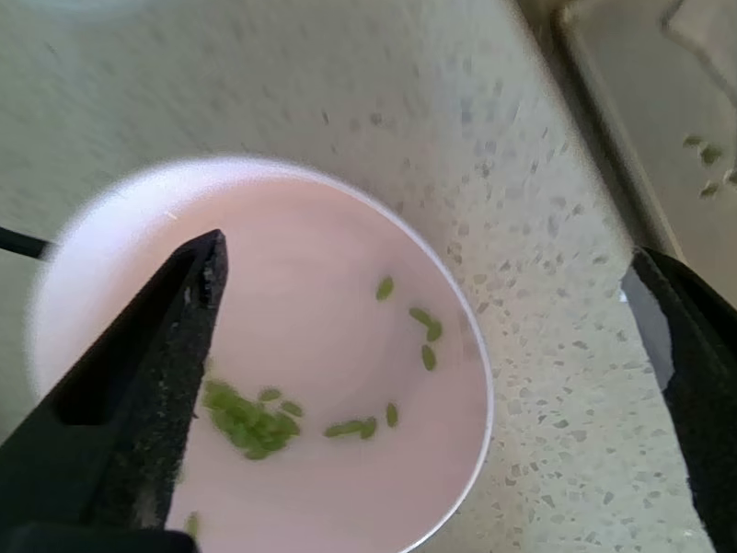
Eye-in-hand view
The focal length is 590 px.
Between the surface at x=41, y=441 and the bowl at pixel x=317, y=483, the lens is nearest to the surface at x=41, y=441.
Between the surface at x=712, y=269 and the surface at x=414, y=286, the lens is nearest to the surface at x=414, y=286.
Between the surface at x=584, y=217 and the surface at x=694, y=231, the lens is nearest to the surface at x=584, y=217.
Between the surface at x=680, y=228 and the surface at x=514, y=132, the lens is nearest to the surface at x=514, y=132.
